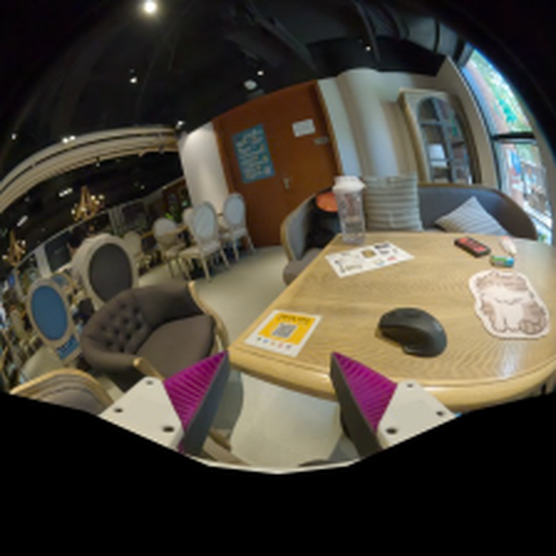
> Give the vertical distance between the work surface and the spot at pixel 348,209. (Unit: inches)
4.9 in.
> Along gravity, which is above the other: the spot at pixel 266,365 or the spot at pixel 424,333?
The spot at pixel 424,333.
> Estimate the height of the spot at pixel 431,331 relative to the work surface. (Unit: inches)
1.3 in.
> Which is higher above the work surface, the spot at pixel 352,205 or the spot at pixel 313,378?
The spot at pixel 352,205.
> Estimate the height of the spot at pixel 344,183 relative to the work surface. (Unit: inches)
8.1 in.
